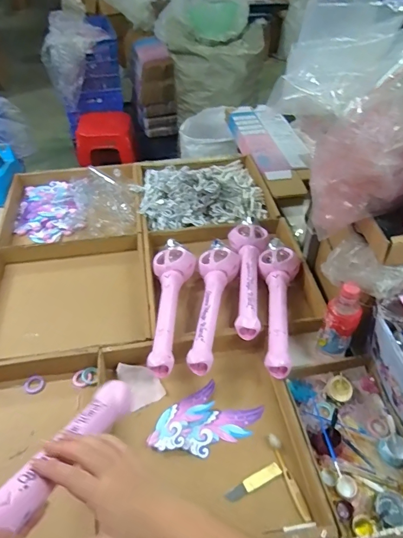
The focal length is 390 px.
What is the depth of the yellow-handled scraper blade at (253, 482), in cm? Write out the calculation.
Edges: (226, 499), (279, 467)
True size ≈ 10.4 cm
Size in the image = √((279 − 226)² + (499 − 467)²) = 62 px
Distance from the camera = focal length × true size ÷ size in the image = 390 × 10.4 ÷ 62 = 65.4 cm
